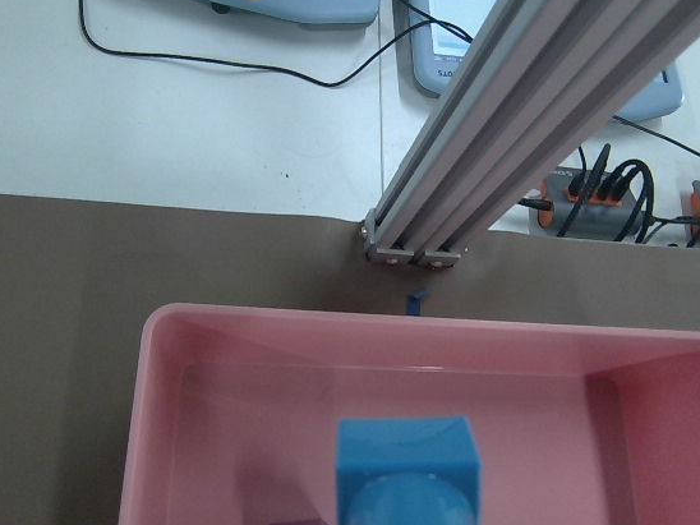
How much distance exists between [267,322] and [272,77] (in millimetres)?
350

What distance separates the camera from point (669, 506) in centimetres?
37.1

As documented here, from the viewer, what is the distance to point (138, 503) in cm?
26.4

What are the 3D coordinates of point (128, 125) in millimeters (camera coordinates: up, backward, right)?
(121, -531, -197)

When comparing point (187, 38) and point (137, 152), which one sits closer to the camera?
point (137, 152)

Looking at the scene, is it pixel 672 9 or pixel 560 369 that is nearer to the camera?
pixel 672 9

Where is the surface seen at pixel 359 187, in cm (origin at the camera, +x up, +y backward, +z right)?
(7.1, -55.6, 0.9)

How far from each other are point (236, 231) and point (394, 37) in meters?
0.325

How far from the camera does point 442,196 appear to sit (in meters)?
0.320

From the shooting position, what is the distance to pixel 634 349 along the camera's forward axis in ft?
1.156

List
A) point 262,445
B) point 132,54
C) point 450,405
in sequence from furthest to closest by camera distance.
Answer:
point 132,54
point 450,405
point 262,445

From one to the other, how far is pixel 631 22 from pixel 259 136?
15.62 inches

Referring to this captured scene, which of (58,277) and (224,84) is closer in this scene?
(58,277)

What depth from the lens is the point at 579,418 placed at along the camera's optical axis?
1.343 feet

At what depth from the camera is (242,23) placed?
58.7cm

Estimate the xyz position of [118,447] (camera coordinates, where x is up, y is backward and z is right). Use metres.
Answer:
(-0.108, -0.350, -0.135)

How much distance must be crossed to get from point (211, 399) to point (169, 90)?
1.032ft

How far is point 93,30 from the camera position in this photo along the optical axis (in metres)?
0.553

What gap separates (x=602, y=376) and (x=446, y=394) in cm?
11.7

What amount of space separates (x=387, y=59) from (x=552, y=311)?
1.048 ft

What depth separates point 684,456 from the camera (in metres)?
0.363

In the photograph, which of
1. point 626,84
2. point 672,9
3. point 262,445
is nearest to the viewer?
point 672,9

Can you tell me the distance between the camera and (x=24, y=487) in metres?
0.334
